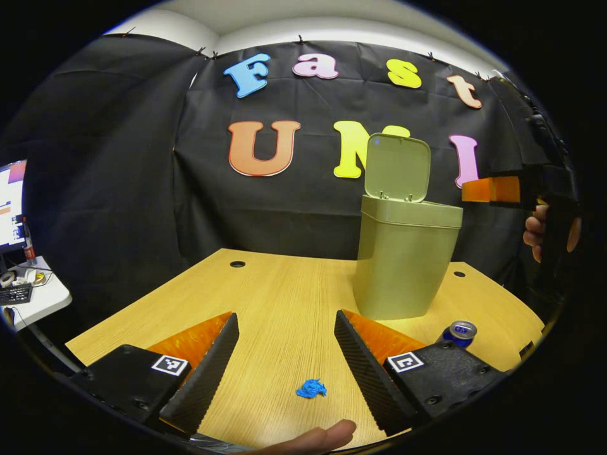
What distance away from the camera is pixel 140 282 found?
61.0cm

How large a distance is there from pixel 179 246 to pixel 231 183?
0.40m

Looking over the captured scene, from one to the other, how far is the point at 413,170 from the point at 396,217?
0.25 m

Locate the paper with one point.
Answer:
(311,388)

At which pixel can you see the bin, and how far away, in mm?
(405,265), 325 mm

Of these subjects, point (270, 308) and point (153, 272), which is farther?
point (153, 272)

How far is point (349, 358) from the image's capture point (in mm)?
103

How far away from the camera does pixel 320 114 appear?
2.420 ft

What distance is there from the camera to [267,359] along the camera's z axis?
0.812 ft

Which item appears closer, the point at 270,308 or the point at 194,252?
the point at 270,308

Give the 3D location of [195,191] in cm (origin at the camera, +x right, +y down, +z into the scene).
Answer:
(-46.0, -17.9, 76.9)

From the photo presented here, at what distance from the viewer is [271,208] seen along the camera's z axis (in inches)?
30.39

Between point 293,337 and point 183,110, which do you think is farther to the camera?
point 183,110

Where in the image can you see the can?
(459,333)

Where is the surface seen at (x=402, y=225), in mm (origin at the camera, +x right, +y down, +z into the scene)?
(167, -5, 311)

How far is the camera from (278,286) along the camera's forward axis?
1.631ft

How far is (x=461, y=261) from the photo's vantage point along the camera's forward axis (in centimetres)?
71.4

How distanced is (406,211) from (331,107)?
0.71 m

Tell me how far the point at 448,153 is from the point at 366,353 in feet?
3.27

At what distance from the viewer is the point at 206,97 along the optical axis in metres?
0.69
